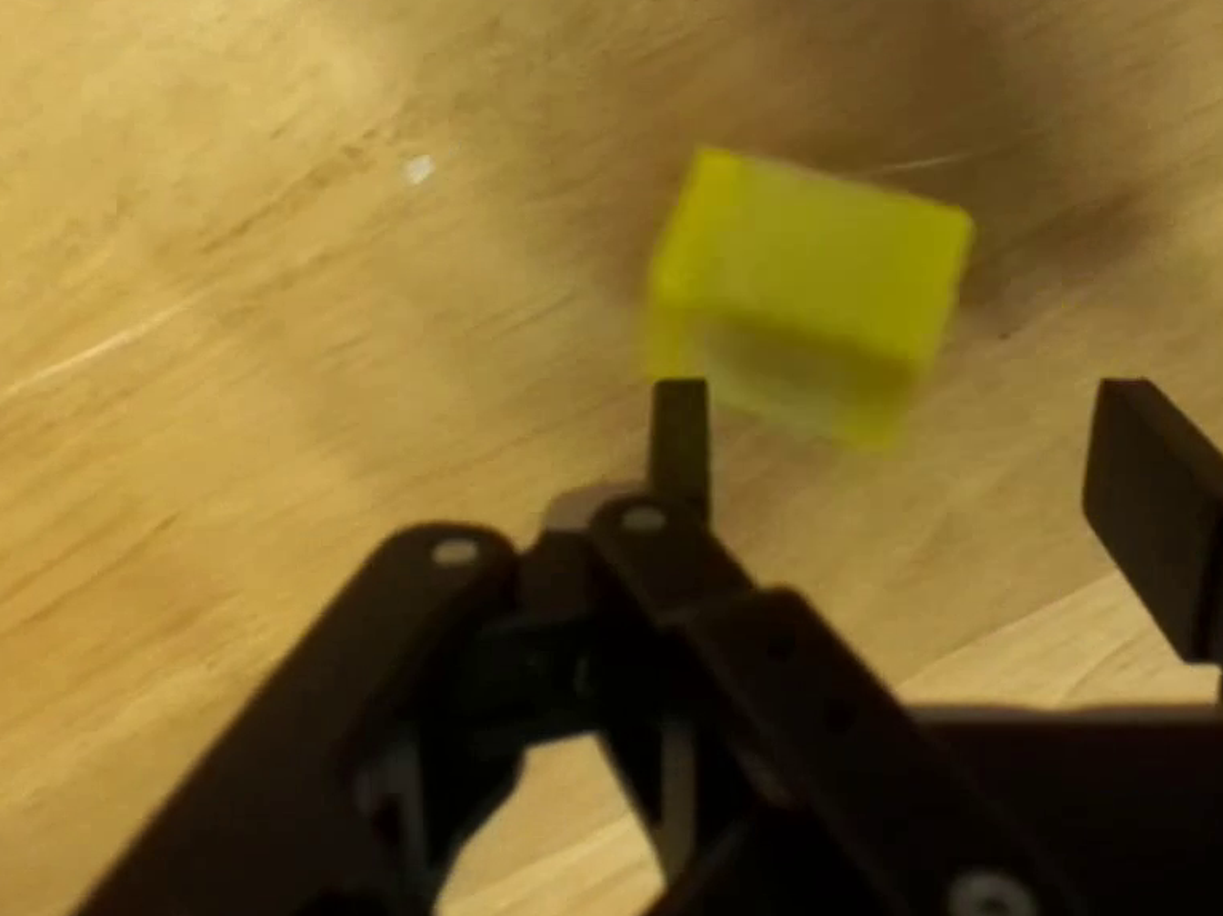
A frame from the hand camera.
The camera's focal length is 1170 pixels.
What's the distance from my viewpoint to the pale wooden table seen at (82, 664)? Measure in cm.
24.0 cm.
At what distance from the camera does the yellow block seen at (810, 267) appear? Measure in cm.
16.6 cm.
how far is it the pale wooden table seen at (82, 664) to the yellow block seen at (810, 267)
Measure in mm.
177 mm.
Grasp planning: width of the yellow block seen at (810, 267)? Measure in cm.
4.5 cm.
